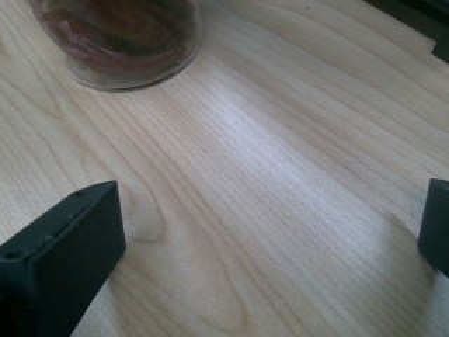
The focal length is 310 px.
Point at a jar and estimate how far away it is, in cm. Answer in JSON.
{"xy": [128, 40], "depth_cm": 11.0}
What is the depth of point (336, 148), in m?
0.11
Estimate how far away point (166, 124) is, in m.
0.12
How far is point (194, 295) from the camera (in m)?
0.09
